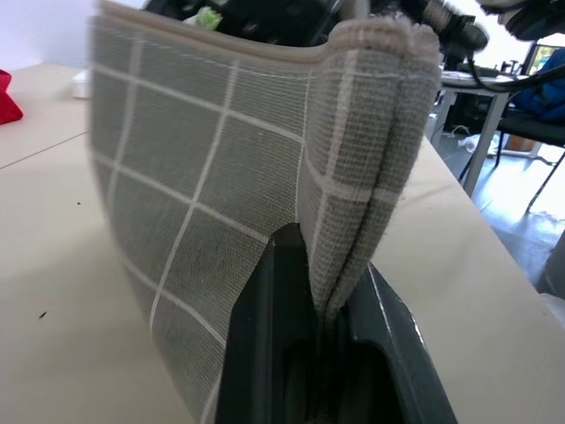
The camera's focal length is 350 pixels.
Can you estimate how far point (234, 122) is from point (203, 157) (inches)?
0.7in
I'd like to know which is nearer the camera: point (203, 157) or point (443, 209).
Point (203, 157)
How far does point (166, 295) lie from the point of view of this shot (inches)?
4.8in
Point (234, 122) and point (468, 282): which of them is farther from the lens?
Point (468, 282)
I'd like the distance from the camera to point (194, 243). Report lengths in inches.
4.6in
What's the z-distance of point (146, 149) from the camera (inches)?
5.2in
